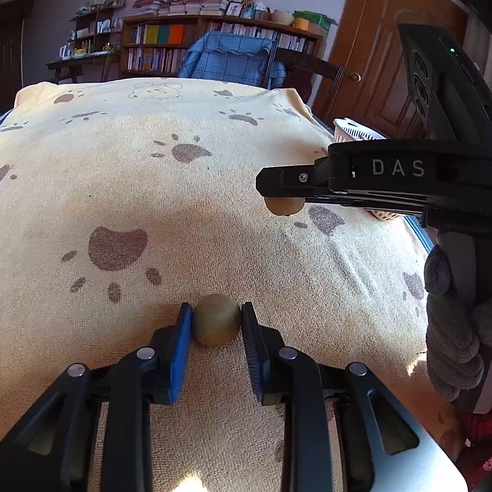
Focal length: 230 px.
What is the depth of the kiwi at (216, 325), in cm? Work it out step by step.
True size ≈ 2.8 cm
Edges: (216, 293), (216, 346)
Apparent size = 346 − 293 = 53 px
Distance from the camera = focal length × true size ÷ apparent size = 230 × 2.8 ÷ 53 = 12.2 cm
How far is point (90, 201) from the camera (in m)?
0.168
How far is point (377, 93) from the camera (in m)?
0.976
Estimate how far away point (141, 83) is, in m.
0.369
